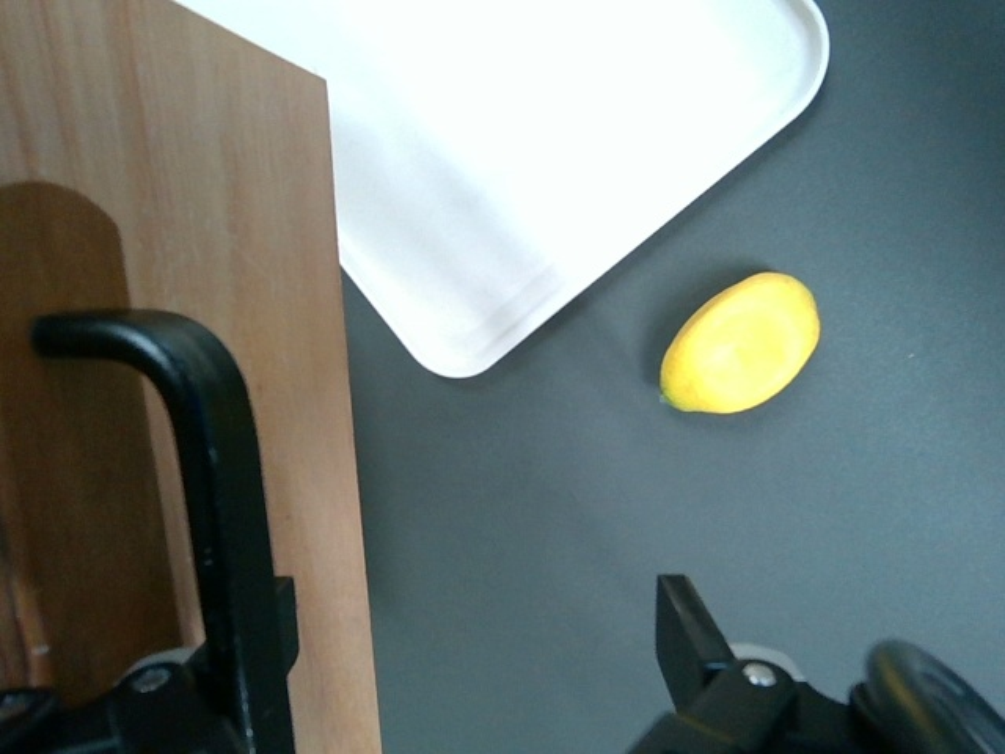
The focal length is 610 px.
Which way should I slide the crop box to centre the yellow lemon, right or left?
right
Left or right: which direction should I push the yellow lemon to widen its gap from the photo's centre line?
right
